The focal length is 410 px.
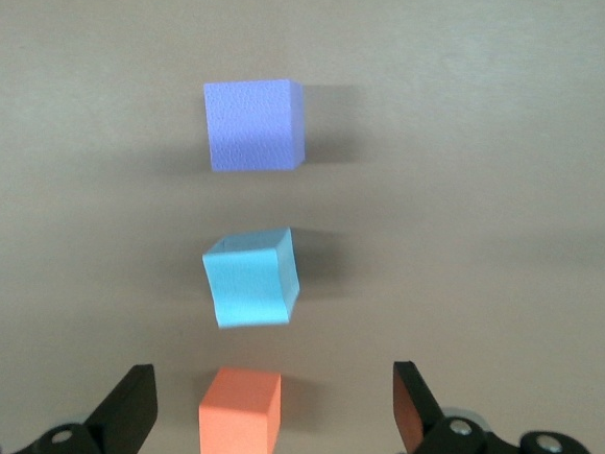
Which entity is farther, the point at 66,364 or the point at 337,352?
the point at 66,364

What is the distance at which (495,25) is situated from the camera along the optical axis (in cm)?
28.9

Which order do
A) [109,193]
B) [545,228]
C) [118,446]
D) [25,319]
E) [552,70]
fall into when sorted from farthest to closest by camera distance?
[25,319] → [109,193] → [545,228] → [552,70] → [118,446]

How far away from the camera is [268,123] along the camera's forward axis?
267 mm

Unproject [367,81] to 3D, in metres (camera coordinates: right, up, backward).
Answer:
(0.051, 0.113, -0.312)

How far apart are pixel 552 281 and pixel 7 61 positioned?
50.6 centimetres

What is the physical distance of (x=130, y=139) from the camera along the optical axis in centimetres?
35.4

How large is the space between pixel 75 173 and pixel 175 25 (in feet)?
0.539

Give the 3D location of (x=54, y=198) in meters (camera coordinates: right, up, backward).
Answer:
(-0.237, 0.027, -0.382)

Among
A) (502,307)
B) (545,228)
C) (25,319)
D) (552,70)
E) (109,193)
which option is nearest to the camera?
(552,70)

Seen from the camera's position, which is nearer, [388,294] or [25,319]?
[388,294]

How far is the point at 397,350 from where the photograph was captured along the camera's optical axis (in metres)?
0.372

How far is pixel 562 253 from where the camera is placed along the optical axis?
12.84 inches

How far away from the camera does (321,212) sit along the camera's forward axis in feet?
1.138

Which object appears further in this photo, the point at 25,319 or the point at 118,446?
the point at 25,319

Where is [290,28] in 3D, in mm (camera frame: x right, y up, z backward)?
(-9, 154, -310)

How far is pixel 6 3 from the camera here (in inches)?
13.28

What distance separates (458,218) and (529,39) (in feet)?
0.461

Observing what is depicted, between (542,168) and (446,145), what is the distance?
0.075m

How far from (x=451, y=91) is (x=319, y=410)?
0.318 metres

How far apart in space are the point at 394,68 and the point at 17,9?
32.0 cm

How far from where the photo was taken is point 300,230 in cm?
35.4

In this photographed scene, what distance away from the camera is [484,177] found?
0.319 metres
